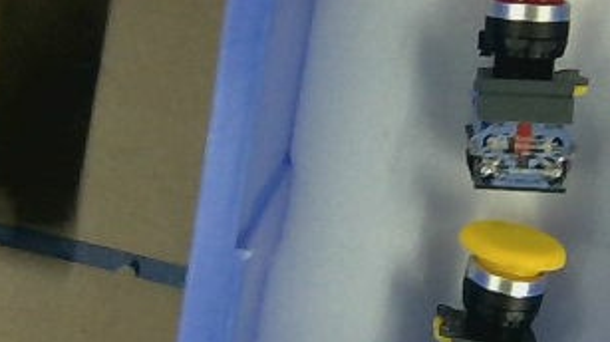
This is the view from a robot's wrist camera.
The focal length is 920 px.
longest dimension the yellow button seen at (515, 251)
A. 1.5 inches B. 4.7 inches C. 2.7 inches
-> A
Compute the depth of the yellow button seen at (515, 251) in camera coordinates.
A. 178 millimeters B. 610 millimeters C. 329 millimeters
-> C
